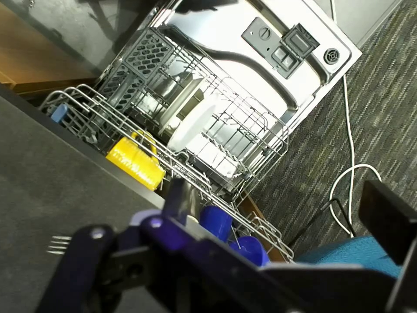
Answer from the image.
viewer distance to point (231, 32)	962 millimeters
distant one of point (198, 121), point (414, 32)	point (414, 32)
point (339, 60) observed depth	945 millimeters
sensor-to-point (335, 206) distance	1360 millimeters
